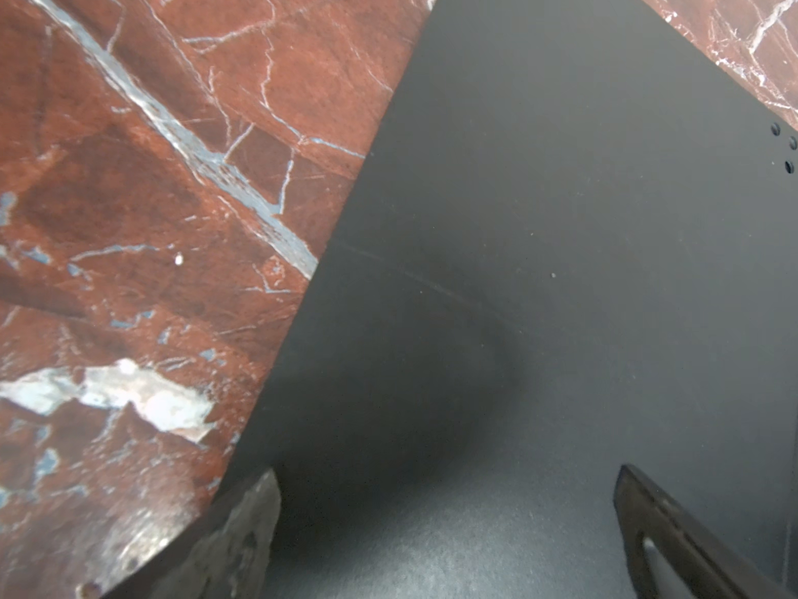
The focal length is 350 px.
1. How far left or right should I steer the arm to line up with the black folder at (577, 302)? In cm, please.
right: 5.5 cm
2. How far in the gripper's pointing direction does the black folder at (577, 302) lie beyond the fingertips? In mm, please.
59 mm
